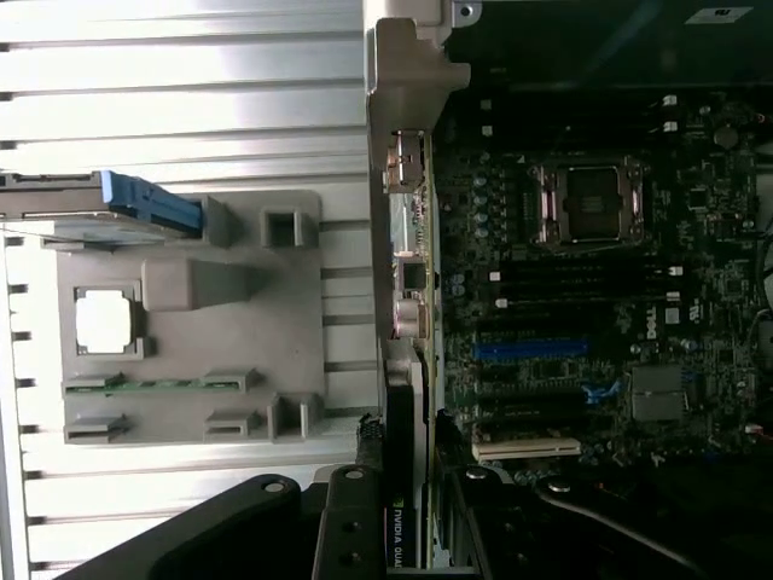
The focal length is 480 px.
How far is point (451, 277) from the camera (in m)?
0.387
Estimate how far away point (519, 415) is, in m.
0.394
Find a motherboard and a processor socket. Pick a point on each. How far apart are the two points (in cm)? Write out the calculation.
Motherboard: at (597, 224), depth: about 38.7 cm
Processor socket: at (592, 196), depth: about 38.6 cm
Gap across the image: about 2.3 cm
Depth gap = 38.7 - 38.6 = 0.1 cm
Straight-line distance = sqrt(gap across the image^2 + depth gap^2) = sqrt(2.3^2 + 0.1^2) = 2.3 cm
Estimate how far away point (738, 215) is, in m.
0.381
